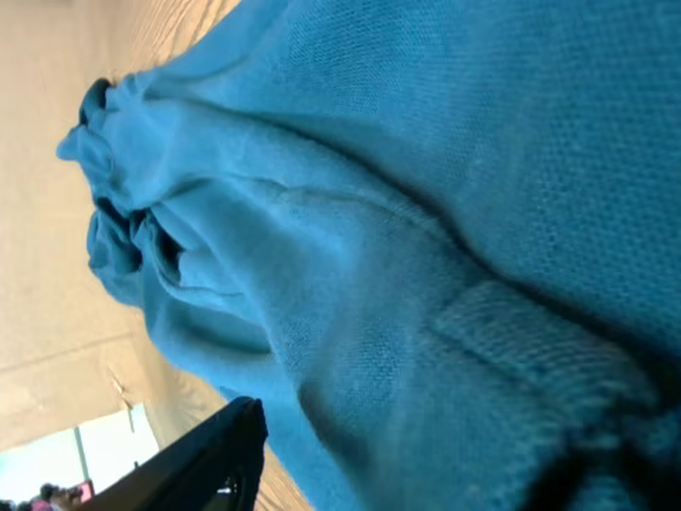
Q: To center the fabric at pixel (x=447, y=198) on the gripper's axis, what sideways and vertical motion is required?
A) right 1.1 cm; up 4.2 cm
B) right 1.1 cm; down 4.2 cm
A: A
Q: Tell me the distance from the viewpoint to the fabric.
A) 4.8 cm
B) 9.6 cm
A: B
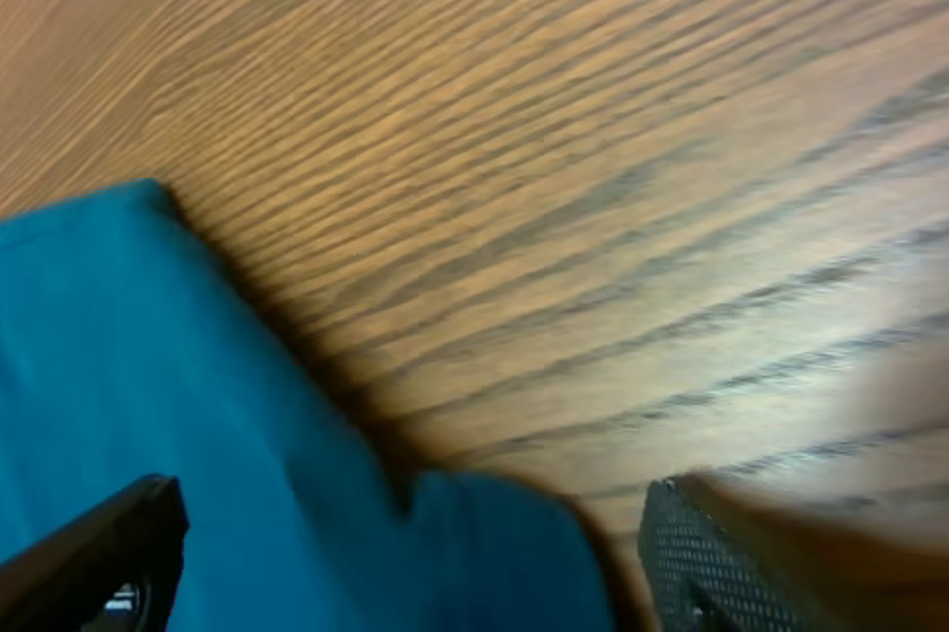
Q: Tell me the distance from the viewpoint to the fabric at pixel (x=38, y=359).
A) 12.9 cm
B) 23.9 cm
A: B
